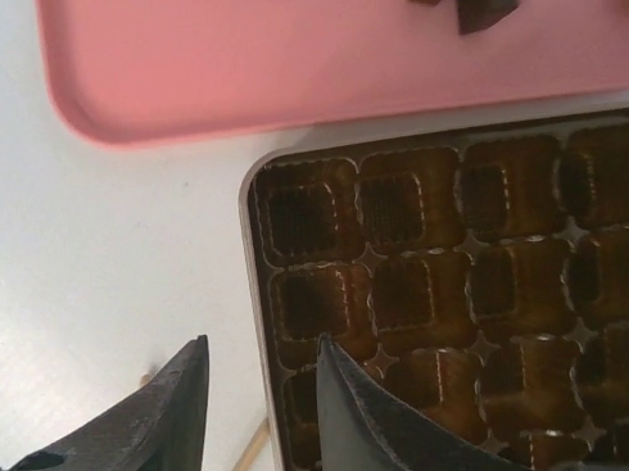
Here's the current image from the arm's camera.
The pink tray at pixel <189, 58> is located 172 mm from the end effector's fingertips.
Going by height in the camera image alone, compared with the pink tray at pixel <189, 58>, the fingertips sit lower.
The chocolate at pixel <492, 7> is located 200 mm from the end effector's fingertips.
